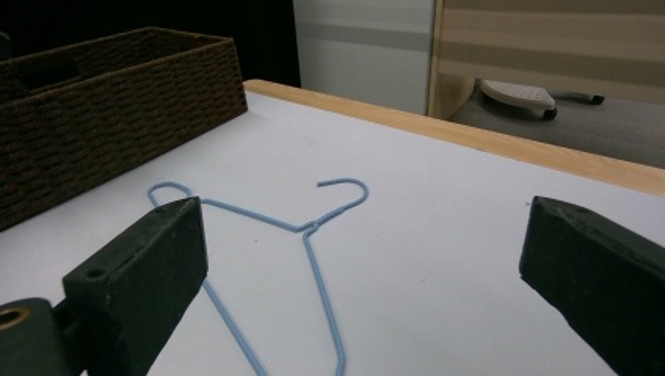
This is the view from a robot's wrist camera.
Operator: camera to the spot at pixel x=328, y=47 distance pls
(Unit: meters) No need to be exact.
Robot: 1.7
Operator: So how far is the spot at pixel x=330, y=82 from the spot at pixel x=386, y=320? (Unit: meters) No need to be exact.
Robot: 1.7
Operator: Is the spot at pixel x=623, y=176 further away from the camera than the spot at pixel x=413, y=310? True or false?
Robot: True
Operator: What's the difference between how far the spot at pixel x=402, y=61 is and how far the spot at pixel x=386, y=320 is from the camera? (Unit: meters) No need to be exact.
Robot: 1.2
